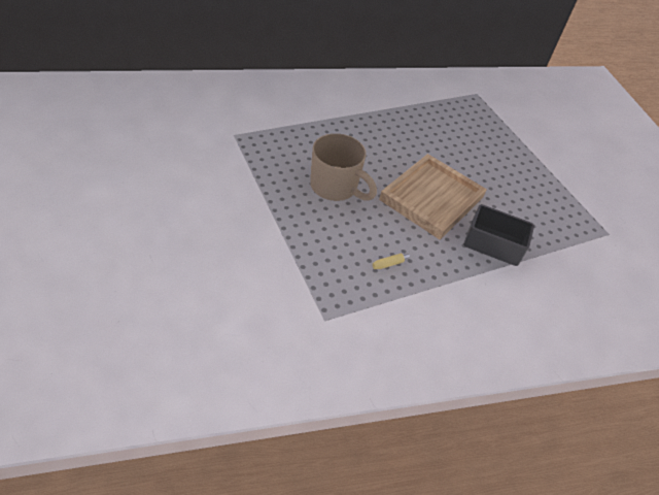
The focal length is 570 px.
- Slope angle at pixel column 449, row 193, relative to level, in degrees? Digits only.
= 0
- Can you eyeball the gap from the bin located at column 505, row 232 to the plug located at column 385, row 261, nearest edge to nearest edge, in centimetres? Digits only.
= 9
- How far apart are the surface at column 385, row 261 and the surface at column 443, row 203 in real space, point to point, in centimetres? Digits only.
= 15
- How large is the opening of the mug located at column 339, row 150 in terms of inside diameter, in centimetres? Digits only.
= 7
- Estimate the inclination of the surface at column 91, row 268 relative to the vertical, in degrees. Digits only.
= 90
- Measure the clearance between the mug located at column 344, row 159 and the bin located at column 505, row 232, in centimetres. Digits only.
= 13
